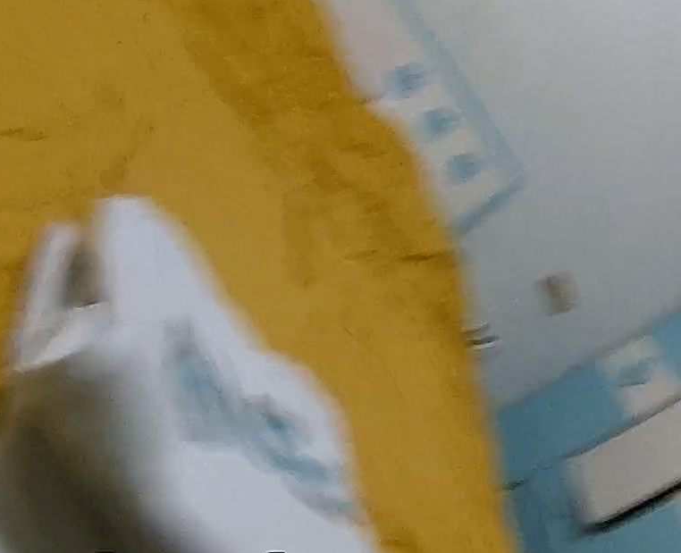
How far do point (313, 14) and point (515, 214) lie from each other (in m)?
0.984

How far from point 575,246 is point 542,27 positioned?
0.753m

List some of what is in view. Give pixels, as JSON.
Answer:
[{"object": "shirt", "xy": [158, 421]}]

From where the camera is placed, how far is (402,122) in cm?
202.8

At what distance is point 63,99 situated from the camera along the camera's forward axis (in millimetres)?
445

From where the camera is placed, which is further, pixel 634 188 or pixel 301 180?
pixel 634 188

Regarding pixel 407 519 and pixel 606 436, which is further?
pixel 606 436

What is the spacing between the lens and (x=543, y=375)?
2.442 meters

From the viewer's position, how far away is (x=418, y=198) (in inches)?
67.25

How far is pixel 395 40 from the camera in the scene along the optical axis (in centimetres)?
194.1

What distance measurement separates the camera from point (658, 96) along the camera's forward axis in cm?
204.8

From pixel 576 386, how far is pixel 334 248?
168.2 cm

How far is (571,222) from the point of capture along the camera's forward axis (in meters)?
2.211

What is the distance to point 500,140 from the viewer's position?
208.9cm

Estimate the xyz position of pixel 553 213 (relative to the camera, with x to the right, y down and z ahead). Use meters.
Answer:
(0.733, -0.236, 2.194)

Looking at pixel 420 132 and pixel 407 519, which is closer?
pixel 407 519

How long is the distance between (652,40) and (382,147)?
3.730 feet

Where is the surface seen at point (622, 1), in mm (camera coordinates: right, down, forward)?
(962, -935, 1929)
